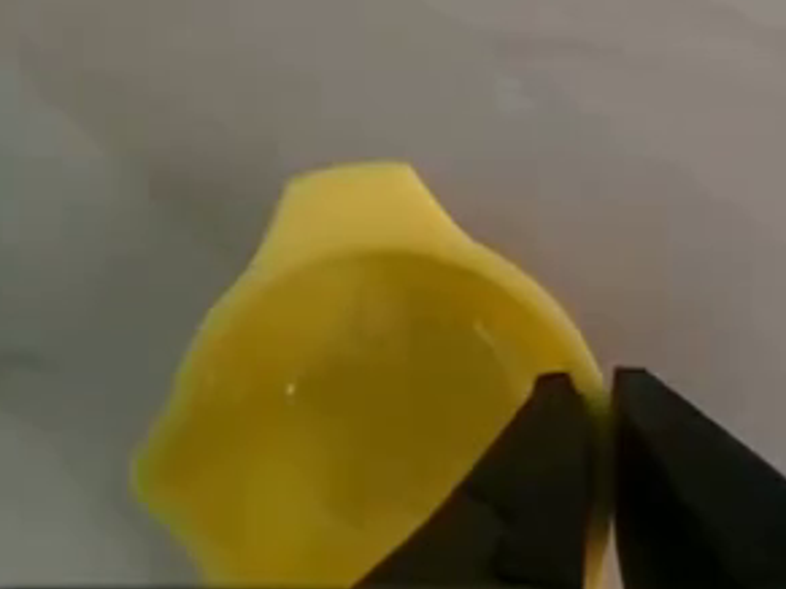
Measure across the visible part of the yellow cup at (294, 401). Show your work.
Actual size ≈ 6.5 cm
Edge pixels: (143, 504), (504, 260)
Size in the image = sqrt((504 - 143)^2 + (504 - 260)^2) = 436 px
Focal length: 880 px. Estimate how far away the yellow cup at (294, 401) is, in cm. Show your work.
Depth = focal length * actual size / size in the image = 880 * 6.5 / 436 = 13.1 cm
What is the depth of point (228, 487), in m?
0.129
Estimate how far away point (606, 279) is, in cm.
12.4
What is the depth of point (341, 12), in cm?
13.4
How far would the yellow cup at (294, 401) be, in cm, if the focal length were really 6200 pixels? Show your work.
Depth = focal length * actual size / size in the image = 6200 * 6.5 / 436 = 92.4 cm
